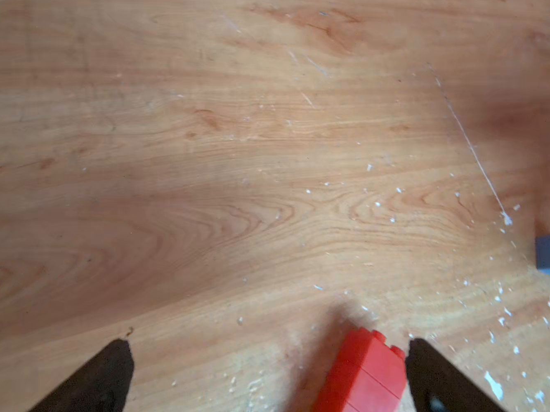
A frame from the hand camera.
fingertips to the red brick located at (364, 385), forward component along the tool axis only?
37 mm
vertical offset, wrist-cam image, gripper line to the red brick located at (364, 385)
down 80 mm
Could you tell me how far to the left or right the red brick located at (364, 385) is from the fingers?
right 58 mm
